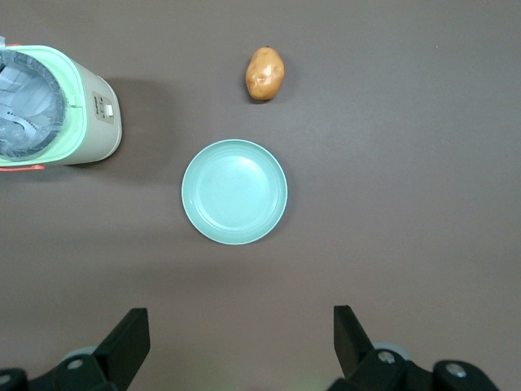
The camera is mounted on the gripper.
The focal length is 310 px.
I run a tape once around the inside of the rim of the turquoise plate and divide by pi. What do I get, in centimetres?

18

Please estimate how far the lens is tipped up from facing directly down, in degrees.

4

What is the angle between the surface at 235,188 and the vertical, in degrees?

89

